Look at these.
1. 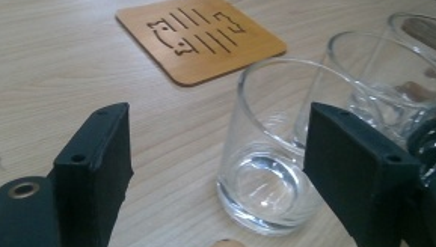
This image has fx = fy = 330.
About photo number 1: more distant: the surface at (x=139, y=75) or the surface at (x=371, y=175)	The surface at (x=139, y=75)
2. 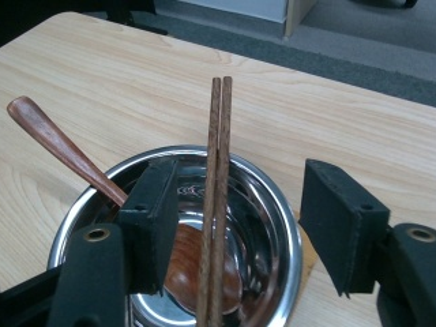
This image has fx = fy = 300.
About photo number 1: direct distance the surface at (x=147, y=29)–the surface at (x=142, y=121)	128 millimeters
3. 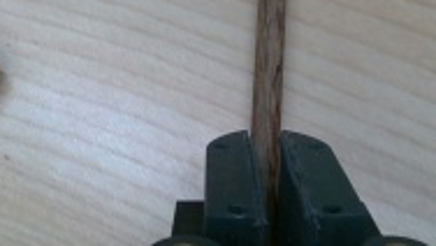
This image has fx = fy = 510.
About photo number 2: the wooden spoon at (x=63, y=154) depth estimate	181 millimeters
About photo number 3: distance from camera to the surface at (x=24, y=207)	116 millimeters
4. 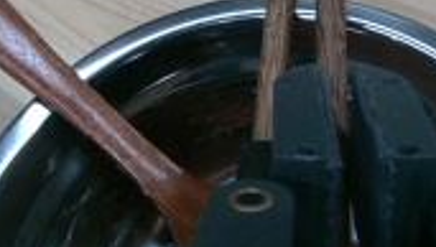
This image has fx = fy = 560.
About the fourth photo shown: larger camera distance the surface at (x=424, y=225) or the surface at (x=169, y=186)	The surface at (x=169, y=186)
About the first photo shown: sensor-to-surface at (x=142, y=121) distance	248 millimeters
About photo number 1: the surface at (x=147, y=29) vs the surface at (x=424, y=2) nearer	The surface at (x=147, y=29)
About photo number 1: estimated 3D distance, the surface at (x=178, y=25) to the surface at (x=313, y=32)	162 millimeters
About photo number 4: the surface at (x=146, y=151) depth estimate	130 millimeters
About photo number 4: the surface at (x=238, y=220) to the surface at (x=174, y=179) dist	63 millimeters
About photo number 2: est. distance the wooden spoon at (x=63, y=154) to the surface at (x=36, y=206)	87 millimeters
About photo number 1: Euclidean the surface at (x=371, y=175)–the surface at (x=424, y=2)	570 millimeters
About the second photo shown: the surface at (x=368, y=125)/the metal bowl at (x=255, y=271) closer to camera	The metal bowl at (x=255, y=271)
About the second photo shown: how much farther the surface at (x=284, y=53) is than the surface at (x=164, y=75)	993 millimeters
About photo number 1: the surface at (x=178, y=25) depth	348 millimeters
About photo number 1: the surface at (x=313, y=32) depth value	396 millimeters
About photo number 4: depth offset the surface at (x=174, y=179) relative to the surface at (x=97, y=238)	-22 millimeters
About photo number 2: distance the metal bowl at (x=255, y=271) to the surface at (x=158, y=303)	65 millimeters
